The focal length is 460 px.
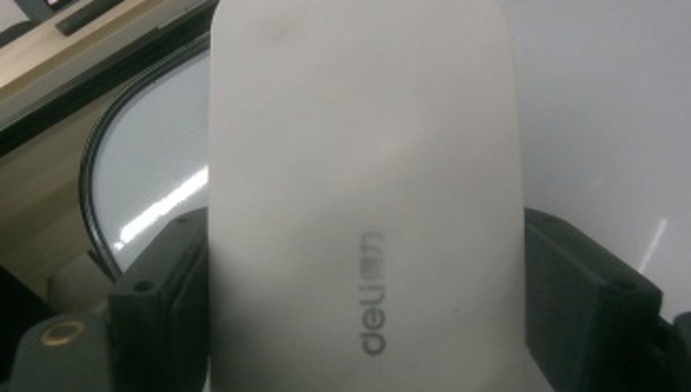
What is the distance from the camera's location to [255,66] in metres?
0.091

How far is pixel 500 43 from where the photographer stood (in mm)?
98

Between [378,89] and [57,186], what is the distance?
1417mm

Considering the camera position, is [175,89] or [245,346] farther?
[175,89]

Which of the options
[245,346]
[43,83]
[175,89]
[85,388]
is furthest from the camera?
[43,83]

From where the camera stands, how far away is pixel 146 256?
0.078 metres

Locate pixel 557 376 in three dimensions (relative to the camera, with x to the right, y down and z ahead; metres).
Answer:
(0.037, 0.032, 0.081)

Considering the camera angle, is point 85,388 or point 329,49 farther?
point 329,49

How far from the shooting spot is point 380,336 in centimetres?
8.6

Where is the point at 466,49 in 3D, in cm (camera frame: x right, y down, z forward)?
(2.5, -3.0, 9.6)

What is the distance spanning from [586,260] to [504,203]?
0.019 m

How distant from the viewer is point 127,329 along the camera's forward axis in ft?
0.219

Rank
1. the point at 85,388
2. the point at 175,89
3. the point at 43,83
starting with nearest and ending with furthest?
the point at 85,388 < the point at 175,89 < the point at 43,83

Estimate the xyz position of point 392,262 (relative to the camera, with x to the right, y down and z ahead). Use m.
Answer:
(0.009, 0.013, 0.088)

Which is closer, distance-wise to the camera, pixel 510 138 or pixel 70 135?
pixel 510 138

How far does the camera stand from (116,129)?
11.2 centimetres

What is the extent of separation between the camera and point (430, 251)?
8.9cm

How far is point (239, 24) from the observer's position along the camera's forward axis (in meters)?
0.093

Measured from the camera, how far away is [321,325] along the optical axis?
0.085m

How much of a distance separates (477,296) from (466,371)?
1.4 centimetres

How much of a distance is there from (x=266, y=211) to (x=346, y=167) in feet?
0.058

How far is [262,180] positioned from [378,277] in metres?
0.029
